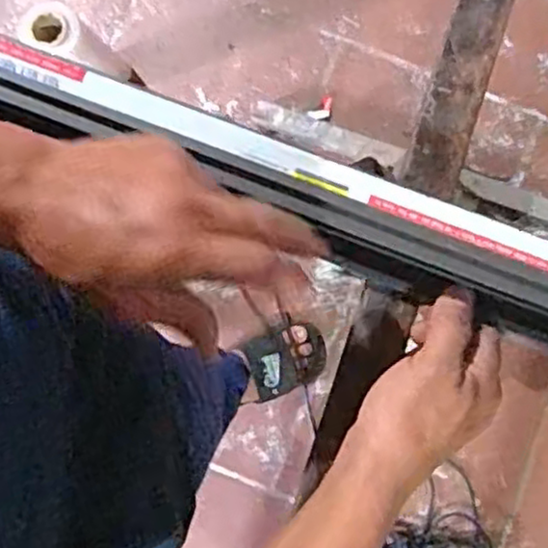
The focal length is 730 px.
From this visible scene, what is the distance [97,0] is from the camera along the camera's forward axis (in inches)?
55.43

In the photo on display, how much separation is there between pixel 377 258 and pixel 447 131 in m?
0.10

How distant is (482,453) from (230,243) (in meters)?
1.03

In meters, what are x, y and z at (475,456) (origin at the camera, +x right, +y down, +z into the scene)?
(0.357, 0.317, 1.281)

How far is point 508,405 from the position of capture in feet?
4.10

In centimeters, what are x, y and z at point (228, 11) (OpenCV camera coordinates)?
(-8.4, -50.1, 135.2)

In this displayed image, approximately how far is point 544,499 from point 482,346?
95.3 centimetres

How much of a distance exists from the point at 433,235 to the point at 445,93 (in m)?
0.12

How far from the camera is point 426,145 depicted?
47.8 cm

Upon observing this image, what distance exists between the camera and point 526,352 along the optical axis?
48.74 inches

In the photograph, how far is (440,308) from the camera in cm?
44.1

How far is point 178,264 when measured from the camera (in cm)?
37.0

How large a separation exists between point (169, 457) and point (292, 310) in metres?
0.76

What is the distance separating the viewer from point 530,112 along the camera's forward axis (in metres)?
1.28

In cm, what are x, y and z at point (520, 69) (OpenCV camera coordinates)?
(46.3, -38.4, 128.5)

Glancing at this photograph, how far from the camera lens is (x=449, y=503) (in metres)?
1.27

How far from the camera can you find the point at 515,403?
1.25m

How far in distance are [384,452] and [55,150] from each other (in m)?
0.24
